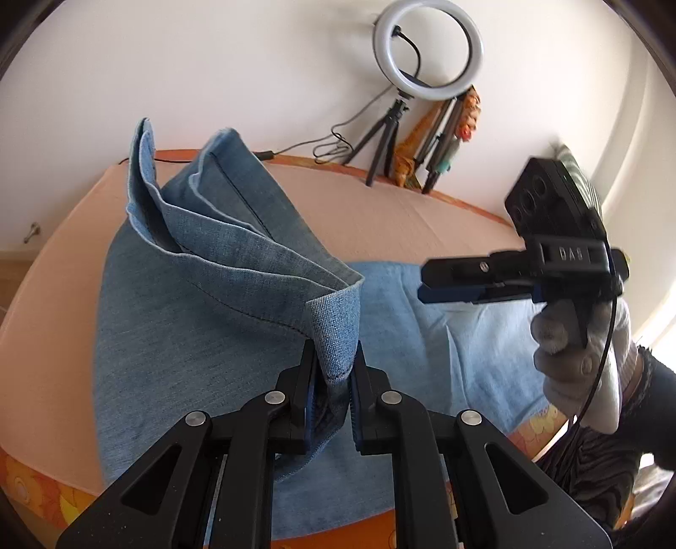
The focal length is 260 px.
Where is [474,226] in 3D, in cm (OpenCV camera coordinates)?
(32.7, -12.6, 53.6)

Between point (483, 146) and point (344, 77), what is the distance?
448 millimetres

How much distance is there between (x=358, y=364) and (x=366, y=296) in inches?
6.13

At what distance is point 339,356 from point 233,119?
50.2cm

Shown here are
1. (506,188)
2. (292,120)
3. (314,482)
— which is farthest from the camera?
(506,188)

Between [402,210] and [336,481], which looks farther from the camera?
[402,210]

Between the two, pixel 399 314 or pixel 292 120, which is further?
pixel 292 120

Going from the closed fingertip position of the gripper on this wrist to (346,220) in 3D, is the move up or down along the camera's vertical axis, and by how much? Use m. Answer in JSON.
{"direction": "up", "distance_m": 0.122}

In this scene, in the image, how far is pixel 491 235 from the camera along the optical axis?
0.548 meters

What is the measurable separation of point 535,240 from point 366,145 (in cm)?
49.3

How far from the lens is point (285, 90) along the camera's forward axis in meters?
0.391

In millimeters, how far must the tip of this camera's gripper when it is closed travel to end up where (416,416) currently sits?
68

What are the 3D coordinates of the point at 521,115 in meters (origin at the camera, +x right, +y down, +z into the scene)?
(0.554, -0.487, 0.498)

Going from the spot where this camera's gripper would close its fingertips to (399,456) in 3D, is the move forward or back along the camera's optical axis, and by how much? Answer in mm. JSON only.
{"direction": "back", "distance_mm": 76}

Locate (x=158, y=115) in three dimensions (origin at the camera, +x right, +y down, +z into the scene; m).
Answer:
(-0.341, -0.324, 0.344)

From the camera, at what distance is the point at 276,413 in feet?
0.232

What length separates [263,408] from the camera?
0.232ft

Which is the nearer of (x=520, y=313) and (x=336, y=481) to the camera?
(x=336, y=481)

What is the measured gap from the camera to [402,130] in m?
0.484

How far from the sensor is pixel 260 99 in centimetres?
39.2

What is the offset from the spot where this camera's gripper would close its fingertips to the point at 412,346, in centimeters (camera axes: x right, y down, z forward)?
(7.2, 2.5, 9.6)

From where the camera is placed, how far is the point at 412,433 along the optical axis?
2.37 inches

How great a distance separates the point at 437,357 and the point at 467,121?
1.529ft

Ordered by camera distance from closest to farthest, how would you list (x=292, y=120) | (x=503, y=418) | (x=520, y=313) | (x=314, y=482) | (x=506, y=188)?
(x=314, y=482), (x=503, y=418), (x=520, y=313), (x=292, y=120), (x=506, y=188)

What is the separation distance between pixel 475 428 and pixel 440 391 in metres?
0.156

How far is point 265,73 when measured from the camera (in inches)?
13.97

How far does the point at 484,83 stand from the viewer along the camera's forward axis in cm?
43.5
